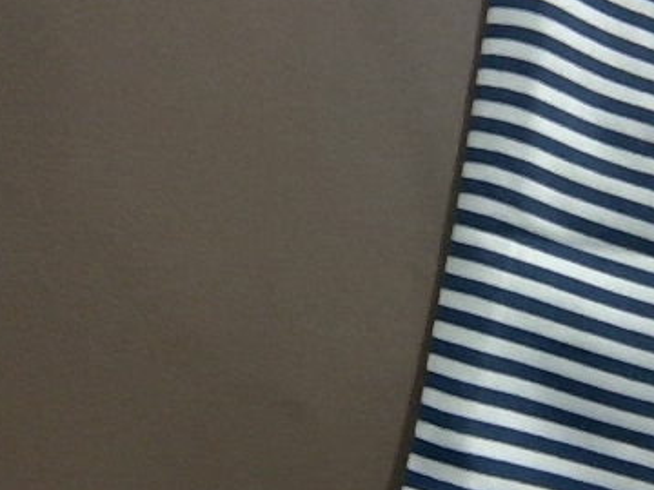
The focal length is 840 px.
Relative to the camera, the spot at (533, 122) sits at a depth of 17 centimeters.
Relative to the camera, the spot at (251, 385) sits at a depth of 17 centimeters.
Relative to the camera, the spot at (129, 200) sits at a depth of 16 centimeters.
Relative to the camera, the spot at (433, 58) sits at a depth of 17 centimeters.
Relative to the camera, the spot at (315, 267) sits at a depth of 17 centimeters.
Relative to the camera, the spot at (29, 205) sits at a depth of 16 centimeters.
